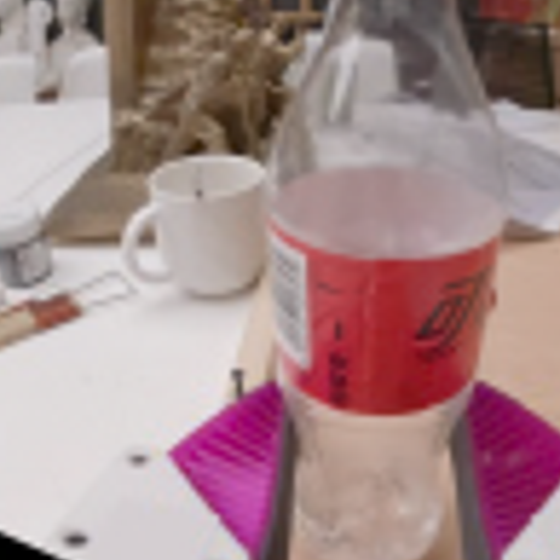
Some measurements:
How far off is the cluttered white table at pixel (77, 383) from whoever took this picture?
A) 307 millimetres
B) 1146 millimetres
C) 593 millimetres
A) 307 millimetres
What depth does the camera see pixel (204, 147) at?
A) 112 millimetres
B) 516 millimetres
C) 240 millimetres
B) 516 millimetres
Tell me how far into the scene pixel (251, 505) sits, measured from the camera.
A) 96 millimetres
B) 56 millimetres
C) 164 millimetres
D) 33 millimetres
A) 96 millimetres
